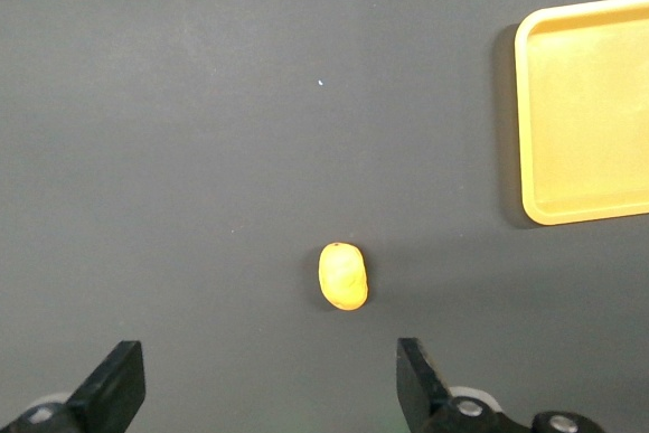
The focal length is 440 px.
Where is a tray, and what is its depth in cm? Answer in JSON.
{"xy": [584, 54], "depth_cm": 53.5}
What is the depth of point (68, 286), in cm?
60.9
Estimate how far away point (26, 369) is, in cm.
63.5
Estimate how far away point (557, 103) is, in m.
0.55
